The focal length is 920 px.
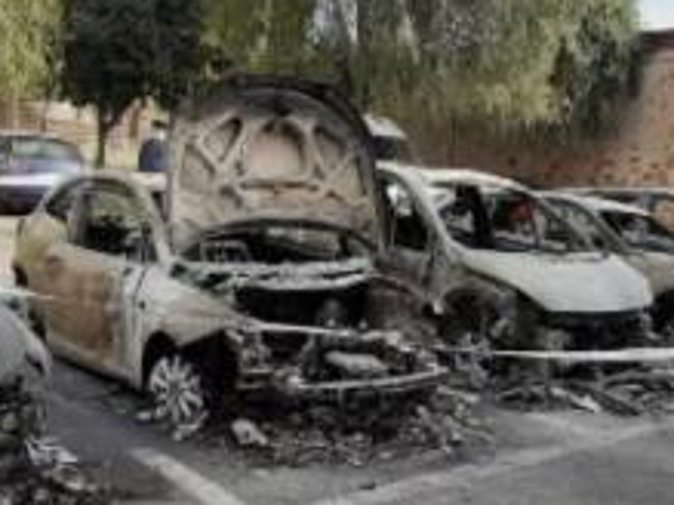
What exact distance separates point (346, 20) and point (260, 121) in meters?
8.76

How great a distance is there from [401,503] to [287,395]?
0.85m

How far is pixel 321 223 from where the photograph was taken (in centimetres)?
622

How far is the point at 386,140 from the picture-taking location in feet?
57.1

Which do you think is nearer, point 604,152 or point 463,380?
point 463,380

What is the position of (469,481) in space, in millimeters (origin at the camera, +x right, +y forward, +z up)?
(724, 4997, -1241)

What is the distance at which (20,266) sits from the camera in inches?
279

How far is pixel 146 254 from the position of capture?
18.6 ft

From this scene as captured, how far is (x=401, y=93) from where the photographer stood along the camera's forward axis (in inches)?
594

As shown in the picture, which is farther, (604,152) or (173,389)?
(604,152)

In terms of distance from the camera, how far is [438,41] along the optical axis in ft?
46.3

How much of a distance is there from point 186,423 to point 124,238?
1.54 meters

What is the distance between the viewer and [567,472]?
5284 mm

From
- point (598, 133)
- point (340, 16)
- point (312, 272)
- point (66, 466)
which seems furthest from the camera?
point (598, 133)

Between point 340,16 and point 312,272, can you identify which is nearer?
point 312,272

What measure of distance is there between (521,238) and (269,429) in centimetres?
341

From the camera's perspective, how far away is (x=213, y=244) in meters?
6.20

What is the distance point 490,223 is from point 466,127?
52.8 ft

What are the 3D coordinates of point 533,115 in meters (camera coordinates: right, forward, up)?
(4.11, 18.93, 2.84)

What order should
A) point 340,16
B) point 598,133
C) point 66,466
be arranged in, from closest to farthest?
point 66,466, point 340,16, point 598,133

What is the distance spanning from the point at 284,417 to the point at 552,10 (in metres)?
11.7

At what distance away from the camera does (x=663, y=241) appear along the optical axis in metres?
9.25

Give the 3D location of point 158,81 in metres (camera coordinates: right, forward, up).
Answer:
(-4.06, 21.31, 3.93)
